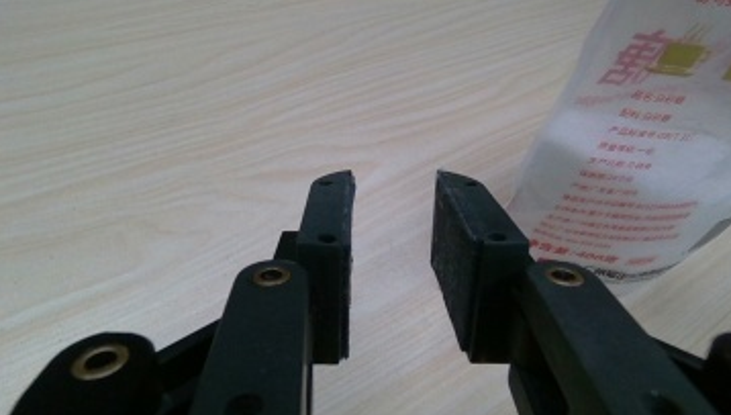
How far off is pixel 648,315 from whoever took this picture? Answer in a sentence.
It's 207 millimeters away.
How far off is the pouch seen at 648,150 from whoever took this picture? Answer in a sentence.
It's 132 millimeters away.
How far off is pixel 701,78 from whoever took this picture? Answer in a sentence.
It's 114 millimeters away.
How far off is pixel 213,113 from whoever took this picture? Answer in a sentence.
It's 255 millimeters away.
